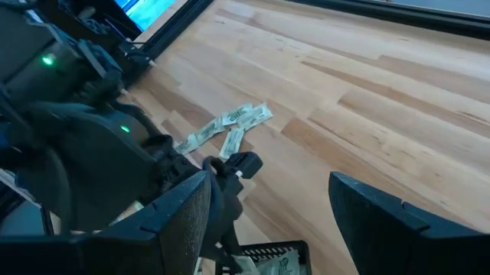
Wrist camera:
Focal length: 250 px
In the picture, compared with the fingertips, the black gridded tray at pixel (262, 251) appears lower.
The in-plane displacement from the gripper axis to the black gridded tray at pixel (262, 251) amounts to 0.2 inches right and 6.9 inches down.
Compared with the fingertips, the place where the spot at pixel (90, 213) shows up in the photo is lower.
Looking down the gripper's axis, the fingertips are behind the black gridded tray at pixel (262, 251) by 5.3 inches.
